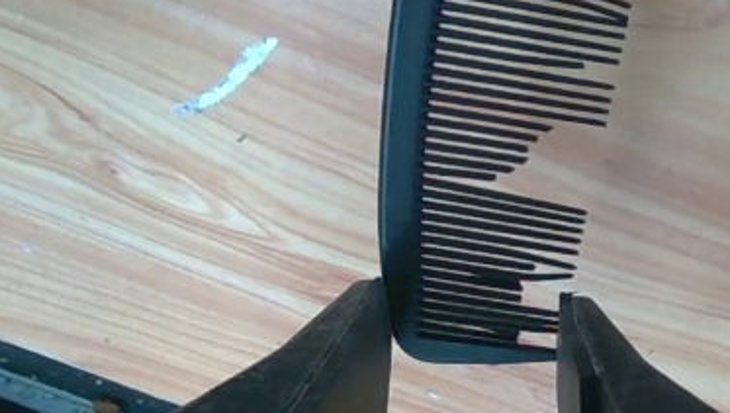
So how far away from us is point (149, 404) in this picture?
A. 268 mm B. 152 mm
A. 268 mm
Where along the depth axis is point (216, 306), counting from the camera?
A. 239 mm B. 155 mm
A. 239 mm
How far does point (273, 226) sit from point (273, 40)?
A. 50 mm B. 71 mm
A. 50 mm
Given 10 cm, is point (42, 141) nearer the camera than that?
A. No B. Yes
A. No
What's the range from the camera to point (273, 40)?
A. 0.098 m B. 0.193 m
B. 0.193 m
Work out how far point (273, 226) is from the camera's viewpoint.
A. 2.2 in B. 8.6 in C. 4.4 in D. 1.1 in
B. 8.6 in
